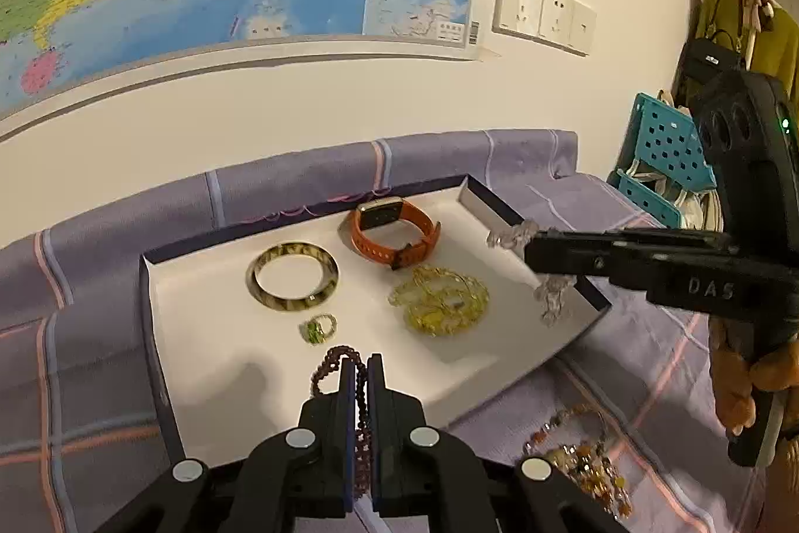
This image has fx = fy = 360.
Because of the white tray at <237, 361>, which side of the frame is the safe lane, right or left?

Right.

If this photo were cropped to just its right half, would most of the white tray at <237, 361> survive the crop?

No.

